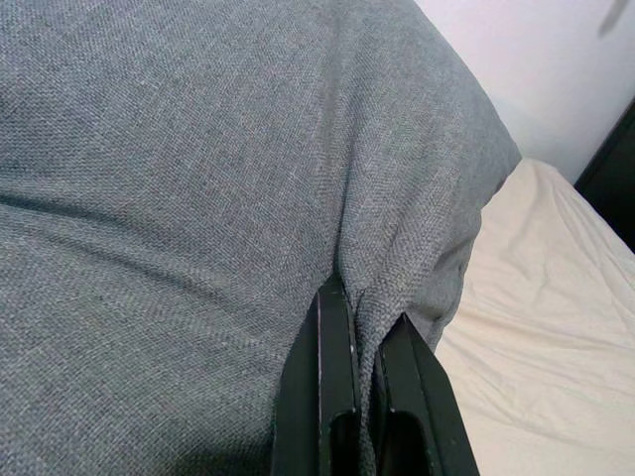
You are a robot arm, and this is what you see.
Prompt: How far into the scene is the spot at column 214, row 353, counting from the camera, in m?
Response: 0.088

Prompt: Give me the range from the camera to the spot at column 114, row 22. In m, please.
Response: 0.104

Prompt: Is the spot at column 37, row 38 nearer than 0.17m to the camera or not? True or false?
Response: true

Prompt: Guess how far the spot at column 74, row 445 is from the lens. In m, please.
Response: 0.069

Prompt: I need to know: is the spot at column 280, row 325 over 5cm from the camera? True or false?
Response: true

